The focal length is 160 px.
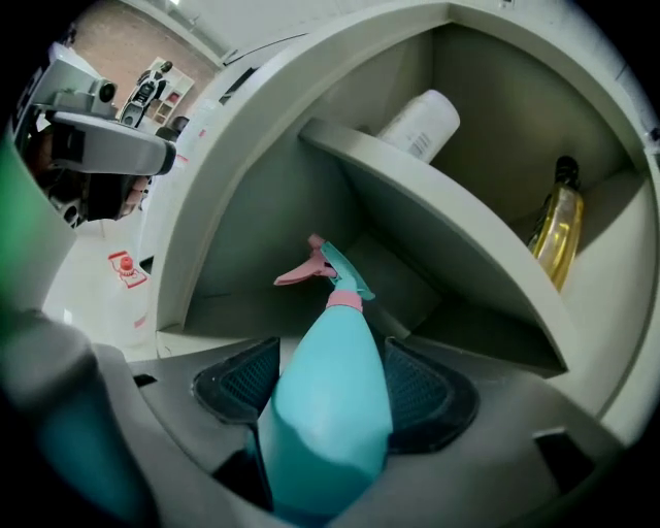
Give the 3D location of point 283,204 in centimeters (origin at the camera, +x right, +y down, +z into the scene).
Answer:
(-4.9, -5.9, 15.1)

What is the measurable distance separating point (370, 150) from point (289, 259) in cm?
18.4

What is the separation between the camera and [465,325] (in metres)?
0.207

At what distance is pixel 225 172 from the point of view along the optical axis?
0.065 metres

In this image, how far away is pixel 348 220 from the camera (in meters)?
0.297

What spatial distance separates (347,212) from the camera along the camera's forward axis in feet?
0.887

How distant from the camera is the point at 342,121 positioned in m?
0.120

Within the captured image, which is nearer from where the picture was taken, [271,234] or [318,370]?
[318,370]

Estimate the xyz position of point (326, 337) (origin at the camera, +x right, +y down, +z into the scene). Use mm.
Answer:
(-3, 43, 83)

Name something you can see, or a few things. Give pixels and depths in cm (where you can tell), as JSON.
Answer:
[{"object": "teal spray bottle", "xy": [331, 361], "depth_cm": 6.9}, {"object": "shelf", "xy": [443, 242]}]

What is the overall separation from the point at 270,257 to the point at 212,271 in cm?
7.4

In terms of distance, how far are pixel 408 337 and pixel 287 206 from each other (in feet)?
1.368

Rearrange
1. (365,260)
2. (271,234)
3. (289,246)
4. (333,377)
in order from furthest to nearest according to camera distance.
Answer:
(365,260), (289,246), (271,234), (333,377)

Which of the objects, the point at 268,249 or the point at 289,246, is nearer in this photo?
the point at 268,249

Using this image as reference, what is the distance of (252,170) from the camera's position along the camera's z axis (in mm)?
102

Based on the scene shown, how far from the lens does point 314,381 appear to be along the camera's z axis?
0.200 feet

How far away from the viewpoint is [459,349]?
0.588ft

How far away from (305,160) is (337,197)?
9.1cm
